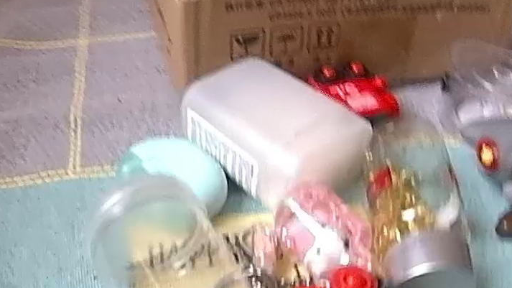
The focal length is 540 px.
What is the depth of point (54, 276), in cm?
24.3
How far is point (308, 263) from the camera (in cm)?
22.7
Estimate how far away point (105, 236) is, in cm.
25.3
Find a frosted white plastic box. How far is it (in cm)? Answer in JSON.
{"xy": [274, 133], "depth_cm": 25.0}
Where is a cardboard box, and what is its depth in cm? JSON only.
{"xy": [242, 3], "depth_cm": 27.5}
